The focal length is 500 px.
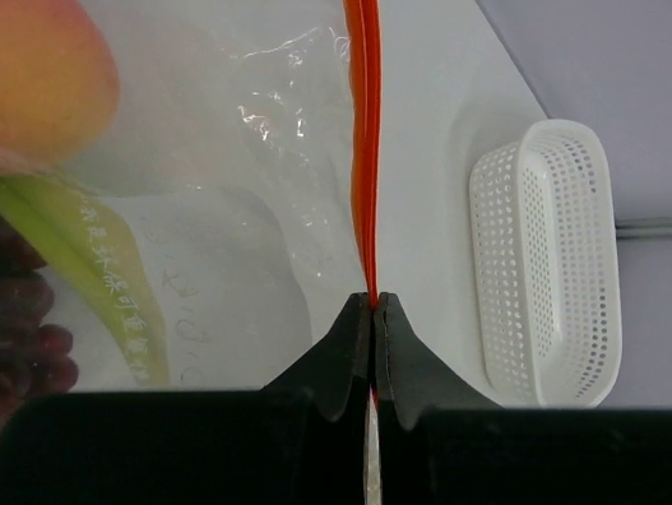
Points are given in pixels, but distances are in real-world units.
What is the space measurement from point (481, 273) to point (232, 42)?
1.191 ft

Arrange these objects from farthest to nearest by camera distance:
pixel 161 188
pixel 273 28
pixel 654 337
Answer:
1. pixel 654 337
2. pixel 273 28
3. pixel 161 188

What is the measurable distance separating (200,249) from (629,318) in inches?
29.09

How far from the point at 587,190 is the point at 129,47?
58.6cm

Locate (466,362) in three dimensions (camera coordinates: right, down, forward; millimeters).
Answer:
(153, 130, 579)

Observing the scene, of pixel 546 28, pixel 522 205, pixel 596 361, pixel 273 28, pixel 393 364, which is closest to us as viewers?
pixel 393 364

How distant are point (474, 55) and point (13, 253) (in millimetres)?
533

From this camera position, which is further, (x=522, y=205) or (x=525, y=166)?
(x=525, y=166)

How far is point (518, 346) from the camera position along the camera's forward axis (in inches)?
21.06

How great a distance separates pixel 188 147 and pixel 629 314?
767mm

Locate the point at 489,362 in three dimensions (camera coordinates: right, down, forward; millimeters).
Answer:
(183, 132, 586)

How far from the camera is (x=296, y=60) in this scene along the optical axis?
0.43m

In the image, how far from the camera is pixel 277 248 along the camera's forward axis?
0.42 m

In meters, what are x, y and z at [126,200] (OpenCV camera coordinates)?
(-0.142, -0.035, 0.348)

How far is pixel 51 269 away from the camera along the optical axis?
0.32 metres

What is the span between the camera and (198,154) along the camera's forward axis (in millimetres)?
382

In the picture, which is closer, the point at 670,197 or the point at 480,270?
the point at 480,270

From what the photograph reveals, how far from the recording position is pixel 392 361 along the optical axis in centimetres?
9.4

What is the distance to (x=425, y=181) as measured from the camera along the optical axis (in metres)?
0.54

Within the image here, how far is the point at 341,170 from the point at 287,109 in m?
0.07

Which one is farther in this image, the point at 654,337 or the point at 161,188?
the point at 654,337

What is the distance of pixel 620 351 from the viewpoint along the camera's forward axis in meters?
0.66

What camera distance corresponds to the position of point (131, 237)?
0.35 meters
